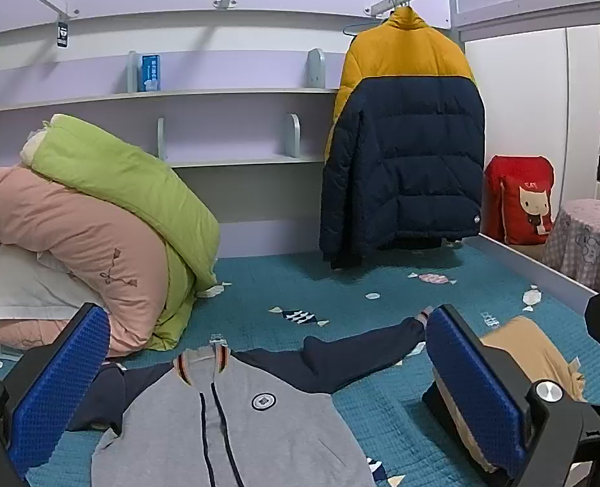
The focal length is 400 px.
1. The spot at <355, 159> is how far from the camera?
114.5 centimeters
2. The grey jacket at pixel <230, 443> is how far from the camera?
66.1 centimeters
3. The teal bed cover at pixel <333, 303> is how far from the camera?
119.5 centimeters
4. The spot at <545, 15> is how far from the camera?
92.9 centimeters
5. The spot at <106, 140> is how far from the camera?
96.6 centimeters
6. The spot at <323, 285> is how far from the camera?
131.6 centimeters
